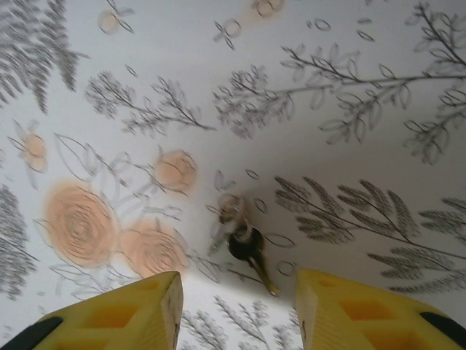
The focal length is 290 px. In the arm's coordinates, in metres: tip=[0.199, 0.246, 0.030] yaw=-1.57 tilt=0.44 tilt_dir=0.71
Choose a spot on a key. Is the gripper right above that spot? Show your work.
Key: at (246, 242)
Where the gripper would land: (252, 260)
Gap right in the image ≈ -0.002 m
Gap up in the image ≈ 0.007 m
Image right, in the arm's axes = (cos(yaw), sin(yaw)) = (cos(-1.57), sin(-1.57)) = (0.001, -1.000)
Image up, in the arm's axes = (-sin(yaw), cos(yaw)) = (1.000, 0.001)
Move = gap right × image right + gap up × image up = -0.002 × (0.001, -1.000) + 0.007 × (1.000, 0.001) = (0.007, 0.002) m
New position = tip + move = (0.199, 0.246) + (0.007, 0.002) = (0.206, 0.248) m
Distance to move = √(0.007² + 0.002²) = 0.007 m
Lined up (within 0.02 m)? 0.007 < 0.02, so yes
